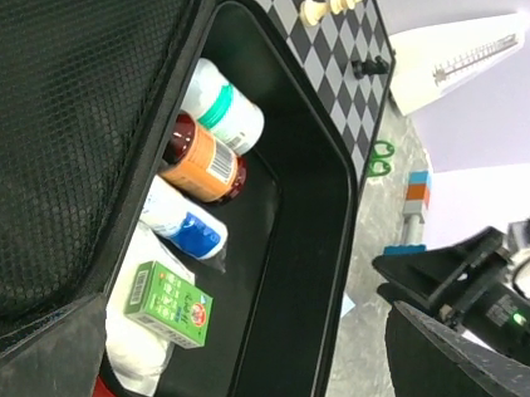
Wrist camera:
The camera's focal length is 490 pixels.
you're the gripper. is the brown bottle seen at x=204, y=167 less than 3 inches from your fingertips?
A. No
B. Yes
A

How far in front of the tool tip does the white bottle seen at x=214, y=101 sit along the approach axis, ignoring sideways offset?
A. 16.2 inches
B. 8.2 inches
B

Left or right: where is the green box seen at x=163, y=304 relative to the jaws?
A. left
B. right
A

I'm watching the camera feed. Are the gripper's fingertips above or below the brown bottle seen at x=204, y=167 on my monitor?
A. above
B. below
B

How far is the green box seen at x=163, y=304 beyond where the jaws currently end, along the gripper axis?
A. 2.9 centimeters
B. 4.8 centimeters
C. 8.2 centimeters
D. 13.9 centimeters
C

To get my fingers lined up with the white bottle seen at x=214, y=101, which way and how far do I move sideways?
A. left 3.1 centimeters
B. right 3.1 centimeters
A

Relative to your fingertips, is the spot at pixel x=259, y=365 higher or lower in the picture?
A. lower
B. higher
A

